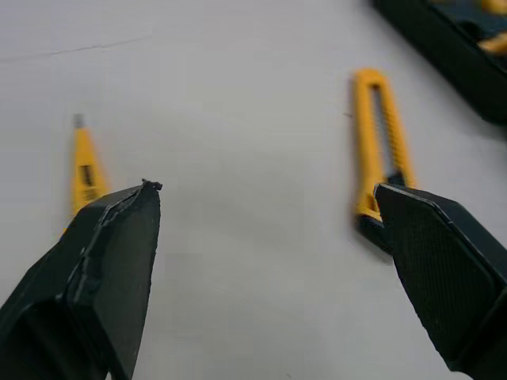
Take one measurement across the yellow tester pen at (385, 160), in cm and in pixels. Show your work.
True span: about 2.8 cm
Edges: (360, 160), (409, 160)
Span in pixels = 409 - 360 = 49 px
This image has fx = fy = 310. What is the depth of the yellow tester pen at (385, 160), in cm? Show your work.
Distance from the camera = focal length * true span / span in pixels = 310 * 2.8 / 49 = 17.7 cm
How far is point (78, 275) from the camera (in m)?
0.056
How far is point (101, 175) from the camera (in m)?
0.158
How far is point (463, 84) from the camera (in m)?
0.237
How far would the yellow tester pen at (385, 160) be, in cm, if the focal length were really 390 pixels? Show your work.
Distance from the camera = focal length * true span / span in pixels = 390 * 2.8 / 49 = 22.3 cm
